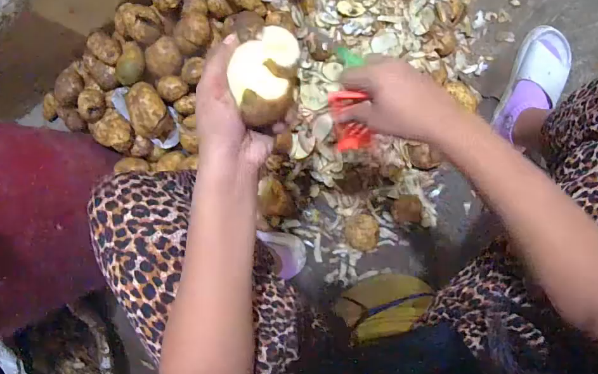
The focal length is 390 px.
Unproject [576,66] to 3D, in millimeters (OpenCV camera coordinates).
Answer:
(566, -214, 616)

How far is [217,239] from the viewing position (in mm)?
304

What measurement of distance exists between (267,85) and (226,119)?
0.044 metres

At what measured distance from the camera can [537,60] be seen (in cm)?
58.6

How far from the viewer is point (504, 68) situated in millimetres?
661

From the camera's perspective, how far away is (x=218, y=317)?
0.303 metres

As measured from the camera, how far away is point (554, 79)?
0.583 metres

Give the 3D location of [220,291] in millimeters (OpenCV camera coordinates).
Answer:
(-61, 85, 305)

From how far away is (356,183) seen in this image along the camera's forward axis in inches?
28.14

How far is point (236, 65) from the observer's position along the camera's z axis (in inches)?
11.69

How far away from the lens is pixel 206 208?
1.000 ft

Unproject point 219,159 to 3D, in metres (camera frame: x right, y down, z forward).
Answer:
(-0.062, -0.021, 0.304)

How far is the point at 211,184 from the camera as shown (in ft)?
0.997

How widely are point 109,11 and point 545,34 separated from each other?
2.875 feet
